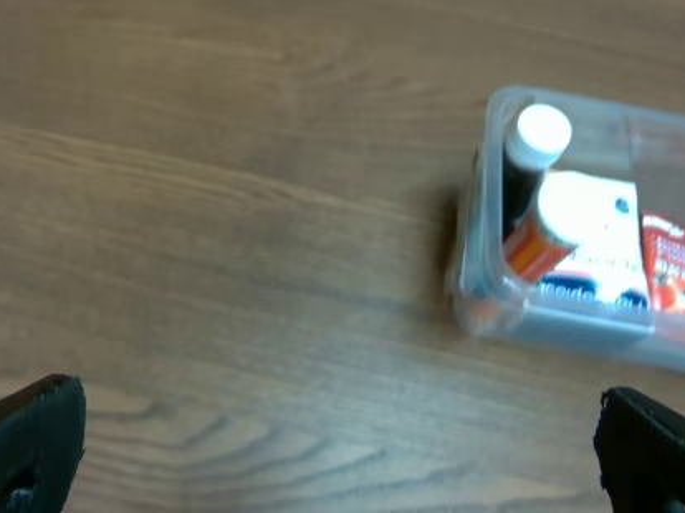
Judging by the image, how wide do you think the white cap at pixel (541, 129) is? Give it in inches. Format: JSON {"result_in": 1.4}
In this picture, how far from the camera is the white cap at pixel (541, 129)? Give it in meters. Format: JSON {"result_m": 0.282}
